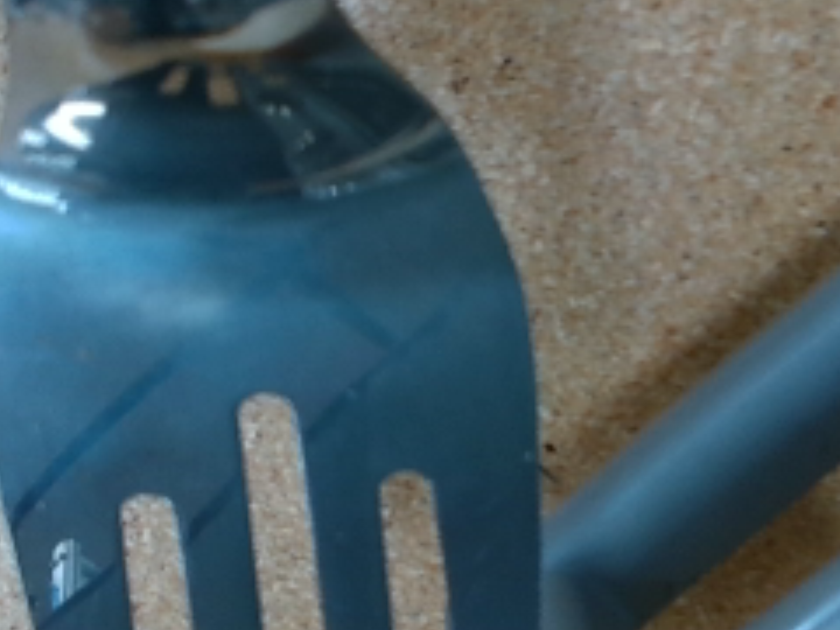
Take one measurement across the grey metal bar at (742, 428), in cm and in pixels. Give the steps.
Physical size ≈ 2.0 cm
Opposite edges: (703, 385), (799, 492)
Apparent size = √((799 − 703)² + (492 − 385)²) = 144 px
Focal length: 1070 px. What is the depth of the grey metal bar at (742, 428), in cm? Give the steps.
Distance = focal length × physical size / apparent size = 1070 × 2.0 / 144 = 14.9 cm
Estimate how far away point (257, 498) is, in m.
0.184
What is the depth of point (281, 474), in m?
0.183
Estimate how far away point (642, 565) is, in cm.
15.3
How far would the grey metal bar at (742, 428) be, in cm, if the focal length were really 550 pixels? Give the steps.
Distance = focal length × physical size / apparent size = 550 × 2.0 / 144 = 7.6 cm
